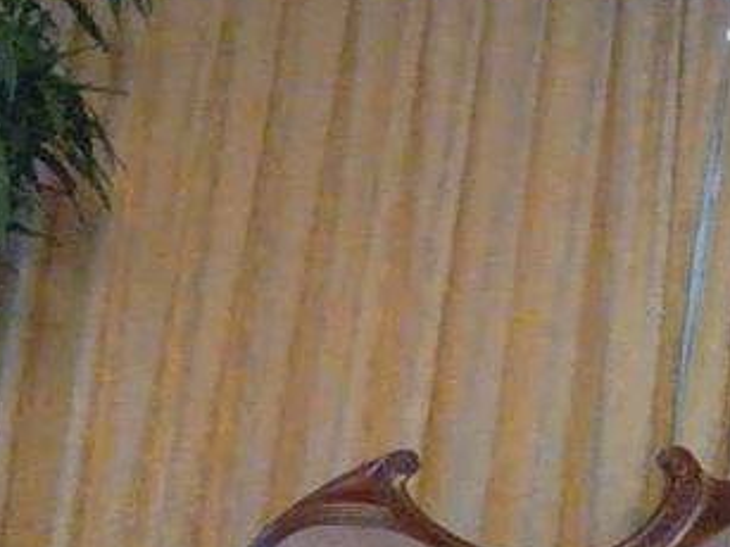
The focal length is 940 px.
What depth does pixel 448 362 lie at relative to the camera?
7.928 ft

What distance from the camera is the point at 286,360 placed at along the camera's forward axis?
2.425 m

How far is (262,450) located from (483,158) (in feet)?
3.138

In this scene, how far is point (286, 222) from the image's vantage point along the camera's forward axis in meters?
2.472

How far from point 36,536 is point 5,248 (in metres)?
0.739

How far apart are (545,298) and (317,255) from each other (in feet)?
1.982

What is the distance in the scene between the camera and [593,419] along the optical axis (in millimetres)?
2386

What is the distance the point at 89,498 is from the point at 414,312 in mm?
973

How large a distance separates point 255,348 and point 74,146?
674 mm

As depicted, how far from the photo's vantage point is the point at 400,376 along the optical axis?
2.410 metres

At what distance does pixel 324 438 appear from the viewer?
239.5cm

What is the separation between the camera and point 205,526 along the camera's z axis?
2.380 meters

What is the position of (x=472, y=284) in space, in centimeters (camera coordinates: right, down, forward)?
(27.8, 3.1, 244.1)

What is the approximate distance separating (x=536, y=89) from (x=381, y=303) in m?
0.696

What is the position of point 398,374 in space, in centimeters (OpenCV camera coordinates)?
(8.6, 26.4, 241.1)

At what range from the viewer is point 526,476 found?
238.7 centimetres

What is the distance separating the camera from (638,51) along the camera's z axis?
2521 mm

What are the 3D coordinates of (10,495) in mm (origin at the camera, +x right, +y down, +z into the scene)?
(-920, 578, 2381)
